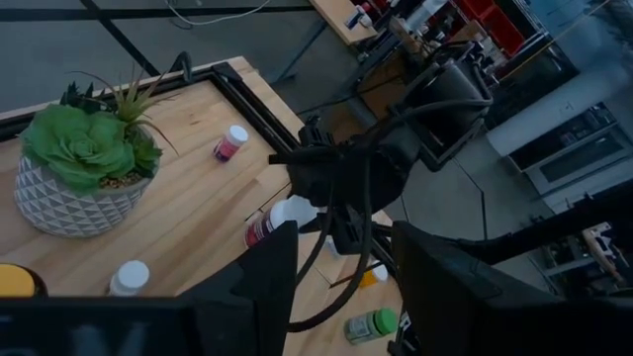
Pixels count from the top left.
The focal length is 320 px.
the small white bottle at (x=131, y=278) approach depth from the gripper tips (centimeters): 21
TCP correction for the small white bottle at (x=131, y=278) (centimeters; use signs: + is left and up): (23, -18)
jaw tip to the yellow cap at (x=16, y=280) distance (centimeters): 30
